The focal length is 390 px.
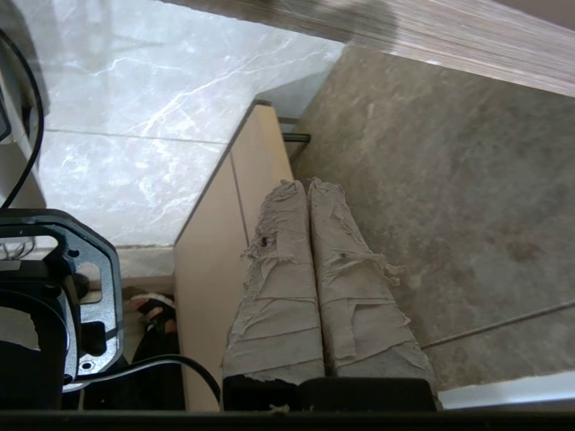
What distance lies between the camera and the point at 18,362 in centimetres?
17.8

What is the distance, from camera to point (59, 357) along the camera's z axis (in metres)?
0.202

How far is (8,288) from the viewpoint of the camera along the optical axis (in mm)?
199

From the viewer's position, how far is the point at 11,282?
0.658 feet

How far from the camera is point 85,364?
0.805 feet

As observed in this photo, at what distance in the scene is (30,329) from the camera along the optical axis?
193 millimetres

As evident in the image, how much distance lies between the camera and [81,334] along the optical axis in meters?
0.243

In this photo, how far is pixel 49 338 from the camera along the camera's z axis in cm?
20.1

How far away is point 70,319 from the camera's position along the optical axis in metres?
0.226
